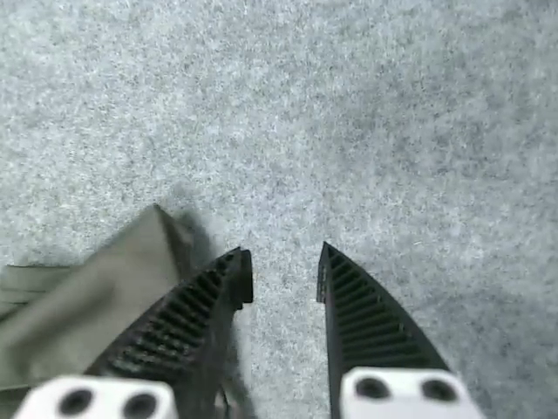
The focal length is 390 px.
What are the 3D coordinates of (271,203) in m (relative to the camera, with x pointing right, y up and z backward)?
(-0.001, 0.000, -0.166)

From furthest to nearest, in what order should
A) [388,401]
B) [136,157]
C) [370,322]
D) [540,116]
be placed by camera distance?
[136,157], [540,116], [370,322], [388,401]

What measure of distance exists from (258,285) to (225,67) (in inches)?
3.63

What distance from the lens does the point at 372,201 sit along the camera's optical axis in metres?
0.159

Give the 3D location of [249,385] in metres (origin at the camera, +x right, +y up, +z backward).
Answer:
(-0.011, -0.084, -0.184)

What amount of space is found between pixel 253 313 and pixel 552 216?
0.125 meters

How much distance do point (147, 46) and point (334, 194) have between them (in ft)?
0.320

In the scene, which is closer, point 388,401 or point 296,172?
point 388,401

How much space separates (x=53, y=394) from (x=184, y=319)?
0.032 m

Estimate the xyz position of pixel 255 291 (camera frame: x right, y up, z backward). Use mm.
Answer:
(-8, -38, -174)

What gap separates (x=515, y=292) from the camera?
0.156m

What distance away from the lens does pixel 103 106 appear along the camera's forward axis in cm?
17.3

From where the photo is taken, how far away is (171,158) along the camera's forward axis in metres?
0.170

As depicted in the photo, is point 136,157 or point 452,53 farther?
point 136,157

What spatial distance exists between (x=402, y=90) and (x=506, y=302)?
3.66 inches

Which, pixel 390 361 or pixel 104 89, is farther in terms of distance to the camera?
pixel 104 89

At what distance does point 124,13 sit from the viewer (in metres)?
0.163

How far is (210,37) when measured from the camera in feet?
0.518

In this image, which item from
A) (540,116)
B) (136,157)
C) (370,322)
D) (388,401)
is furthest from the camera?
(136,157)

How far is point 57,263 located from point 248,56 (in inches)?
5.23

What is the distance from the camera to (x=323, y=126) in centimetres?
15.6

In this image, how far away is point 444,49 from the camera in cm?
14.3

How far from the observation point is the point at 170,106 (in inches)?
6.55
